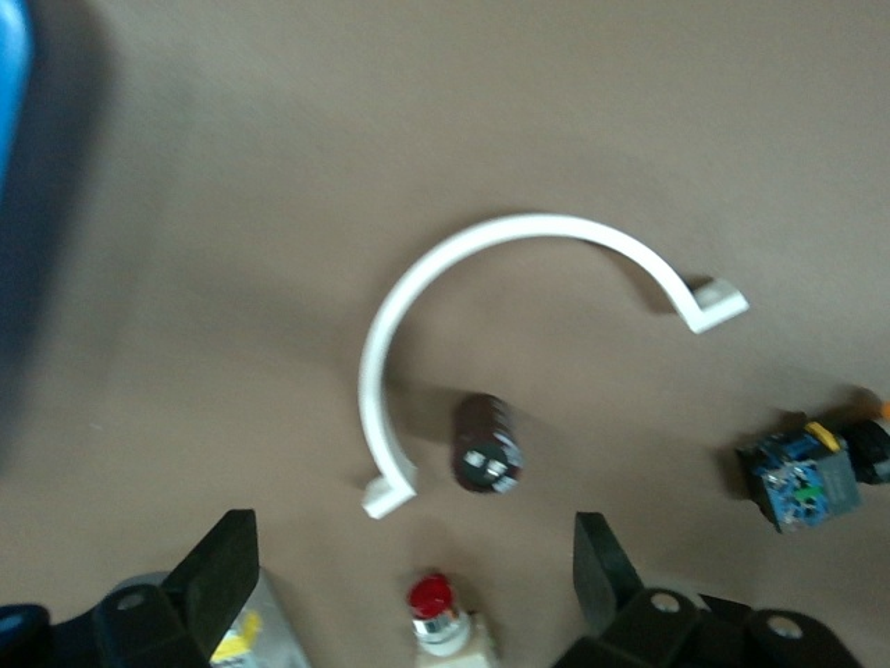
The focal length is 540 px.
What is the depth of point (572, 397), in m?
0.266
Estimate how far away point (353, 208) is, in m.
0.245
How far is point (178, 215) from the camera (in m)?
0.247
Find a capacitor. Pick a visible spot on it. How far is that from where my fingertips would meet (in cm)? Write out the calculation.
Where the fingertips would meet: pixel (415, 543), depth ≈ 16.4 cm
Capacitor: pixel (487, 458), depth ≈ 22.2 cm
Forward = object depth − fingertip depth = 22.2 − 16.4 = 5.8 cm
Right of the fingertips ≈ 2.6 cm
Down from the fingertips ≈ -1.3 cm
Straight-line distance = √(forward² + right² + down²) = √(5.8² + 2.6² + (-1.3)²) = 6.5 cm
